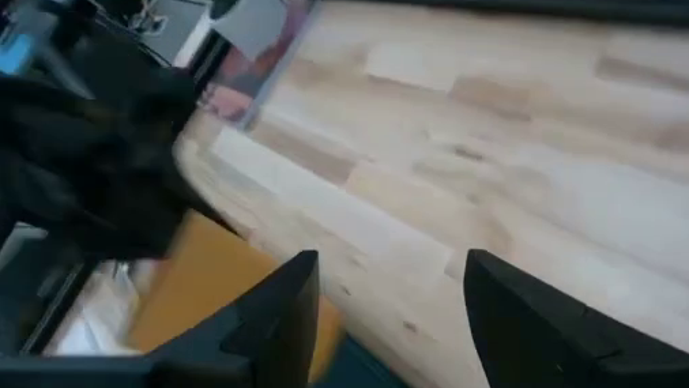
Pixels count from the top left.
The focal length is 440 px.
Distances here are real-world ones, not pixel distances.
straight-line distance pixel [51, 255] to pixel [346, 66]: 415mm
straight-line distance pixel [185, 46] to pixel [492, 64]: 613mm
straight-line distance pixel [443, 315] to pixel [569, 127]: 180mm
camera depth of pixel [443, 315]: 347mm
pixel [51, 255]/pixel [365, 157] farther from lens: Pixel [365, 157]
